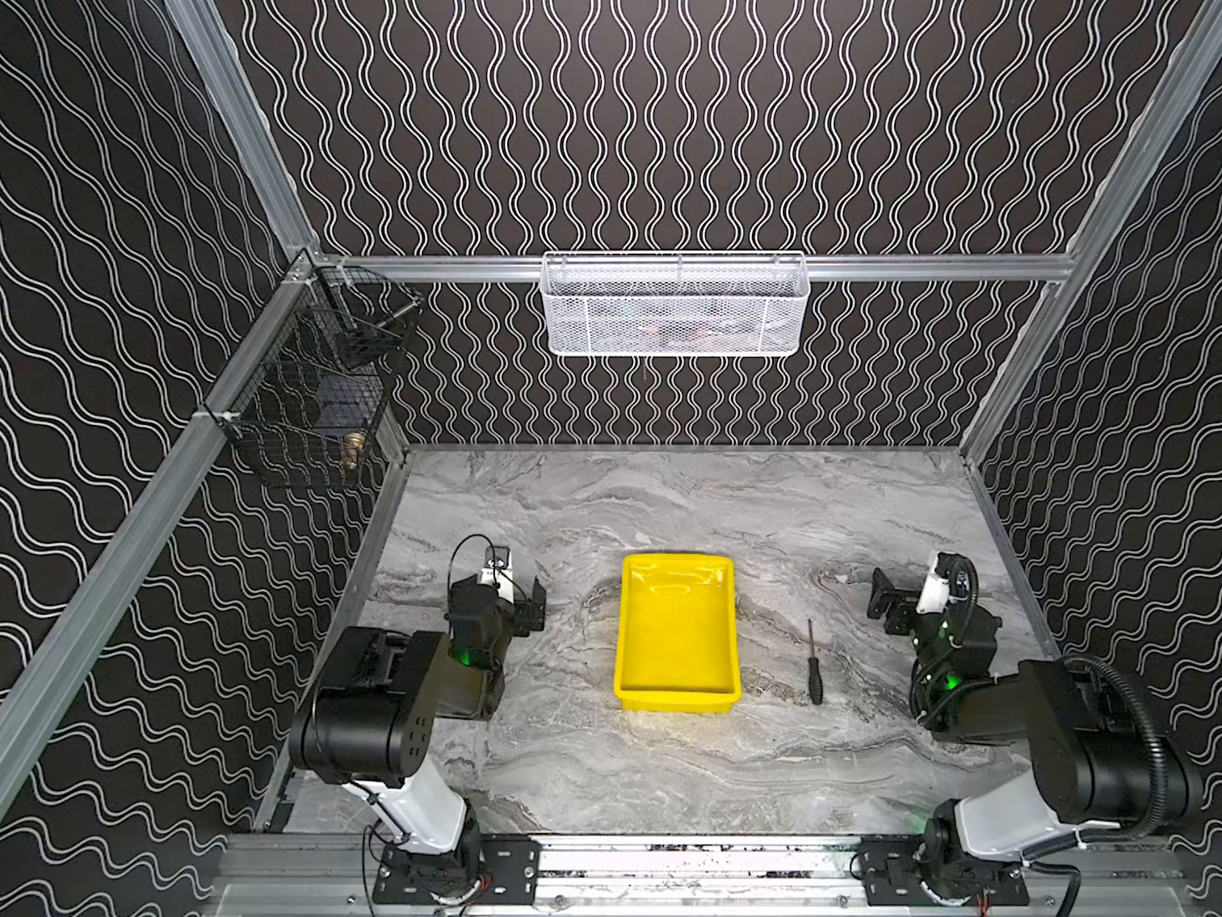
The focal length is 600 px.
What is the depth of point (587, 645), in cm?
96.2
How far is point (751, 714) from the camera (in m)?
0.891
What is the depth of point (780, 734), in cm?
87.4
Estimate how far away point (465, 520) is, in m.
1.121
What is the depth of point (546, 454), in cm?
121.8
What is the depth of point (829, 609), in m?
1.003
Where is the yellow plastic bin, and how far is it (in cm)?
(675, 650), 94.5 cm
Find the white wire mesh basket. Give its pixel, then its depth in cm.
(762, 313), 88.1 cm
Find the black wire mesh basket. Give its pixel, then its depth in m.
(308, 387), 0.961 m
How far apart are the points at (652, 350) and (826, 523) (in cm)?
45.9
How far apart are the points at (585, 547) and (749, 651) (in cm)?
34.0
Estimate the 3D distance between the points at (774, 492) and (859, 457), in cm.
20.3
